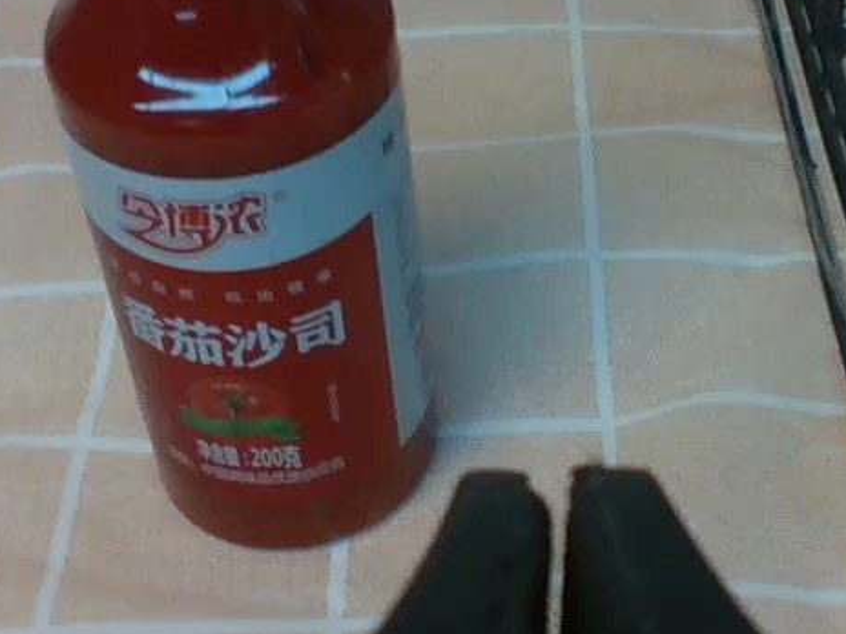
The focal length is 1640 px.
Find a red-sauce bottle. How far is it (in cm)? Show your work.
Position in the image: (243, 161)
Edge pixels: (45, 41), (392, 7)
Apparent span = sqrt((392 - 45)**2 + (41 - 7)**2) = 349 px
Real span ~ 4.8 cm
Depth = focal length * real span / apparent span = 1640 * 4.8 / 349 = 22.6 cm
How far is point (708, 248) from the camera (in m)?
0.328
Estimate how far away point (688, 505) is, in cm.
28.3
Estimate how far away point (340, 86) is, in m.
0.225
